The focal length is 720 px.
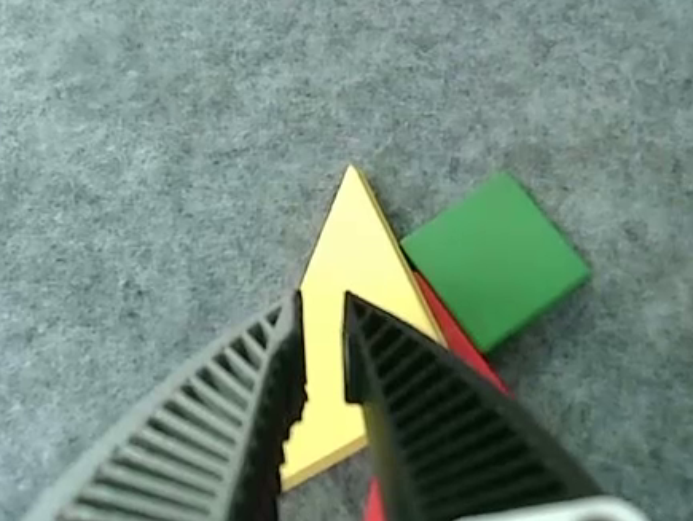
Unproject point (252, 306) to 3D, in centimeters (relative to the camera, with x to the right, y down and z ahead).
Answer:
(-2.5, 1.2, 19.6)

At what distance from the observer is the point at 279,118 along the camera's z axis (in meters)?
0.213

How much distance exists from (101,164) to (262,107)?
51 mm

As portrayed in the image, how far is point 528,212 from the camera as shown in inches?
7.19

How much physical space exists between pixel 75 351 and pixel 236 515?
5.12 inches

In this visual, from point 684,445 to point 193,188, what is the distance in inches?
5.72

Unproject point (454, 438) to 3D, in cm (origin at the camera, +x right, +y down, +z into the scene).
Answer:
(1.4, 2.4, 9.6)

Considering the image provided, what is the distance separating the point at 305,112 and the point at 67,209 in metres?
0.075

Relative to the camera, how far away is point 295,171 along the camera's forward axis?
0.678ft

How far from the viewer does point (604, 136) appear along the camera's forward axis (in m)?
0.196

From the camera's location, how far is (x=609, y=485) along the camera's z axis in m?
0.168

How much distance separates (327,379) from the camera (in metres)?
0.172

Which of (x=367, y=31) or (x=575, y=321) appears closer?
(x=575, y=321)

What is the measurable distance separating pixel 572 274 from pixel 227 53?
125 millimetres

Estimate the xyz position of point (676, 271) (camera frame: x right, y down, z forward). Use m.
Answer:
(0.084, 0.003, 0.181)

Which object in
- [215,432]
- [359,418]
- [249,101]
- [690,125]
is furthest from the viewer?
[249,101]

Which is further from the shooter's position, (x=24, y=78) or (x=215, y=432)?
(x=24, y=78)

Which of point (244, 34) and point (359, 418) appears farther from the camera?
point (244, 34)

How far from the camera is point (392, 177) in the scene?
202 mm

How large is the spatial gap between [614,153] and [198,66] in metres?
0.127

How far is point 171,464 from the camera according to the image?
91 mm

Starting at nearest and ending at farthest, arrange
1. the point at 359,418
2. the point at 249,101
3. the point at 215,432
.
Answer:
1. the point at 215,432
2. the point at 359,418
3. the point at 249,101

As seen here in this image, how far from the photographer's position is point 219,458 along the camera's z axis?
92 millimetres
